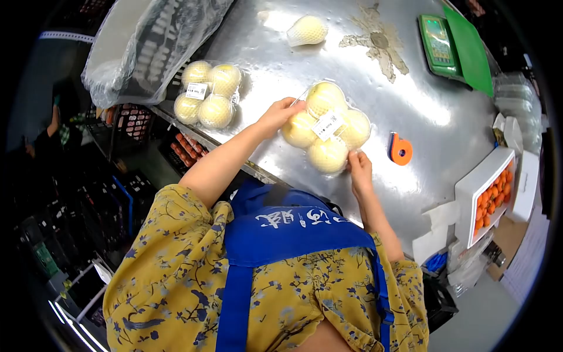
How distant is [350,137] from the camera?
1.218ft

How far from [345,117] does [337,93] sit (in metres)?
0.06

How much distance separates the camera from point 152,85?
32.4 centimetres

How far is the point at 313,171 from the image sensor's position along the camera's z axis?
0.51 m

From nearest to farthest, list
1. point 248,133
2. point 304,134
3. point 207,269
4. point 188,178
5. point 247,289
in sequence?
1. point 247,289
2. point 207,269
3. point 188,178
4. point 248,133
5. point 304,134

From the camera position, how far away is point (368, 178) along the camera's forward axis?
14.94 inches

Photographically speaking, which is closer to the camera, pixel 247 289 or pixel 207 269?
pixel 247 289

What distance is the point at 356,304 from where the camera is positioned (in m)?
0.15

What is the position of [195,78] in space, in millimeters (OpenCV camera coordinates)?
(-220, -252, 389)

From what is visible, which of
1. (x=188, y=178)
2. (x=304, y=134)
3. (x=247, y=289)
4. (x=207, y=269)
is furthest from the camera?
(x=304, y=134)

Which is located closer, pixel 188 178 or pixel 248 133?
pixel 188 178

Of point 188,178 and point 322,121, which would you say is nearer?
point 188,178

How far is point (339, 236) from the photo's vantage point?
215 mm

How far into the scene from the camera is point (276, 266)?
0.17m

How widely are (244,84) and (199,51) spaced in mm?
211

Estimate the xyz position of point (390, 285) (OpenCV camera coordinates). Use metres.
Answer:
(0.171, 0.168, 0.198)

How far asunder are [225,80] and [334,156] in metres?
0.32

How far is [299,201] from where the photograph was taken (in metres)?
0.36

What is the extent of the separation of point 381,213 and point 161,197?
1.374 feet

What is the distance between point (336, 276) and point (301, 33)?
0.50 meters

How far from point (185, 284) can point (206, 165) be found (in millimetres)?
208

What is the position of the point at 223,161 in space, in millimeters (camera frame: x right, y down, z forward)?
(-99, -23, 310)

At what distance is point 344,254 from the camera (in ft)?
0.73
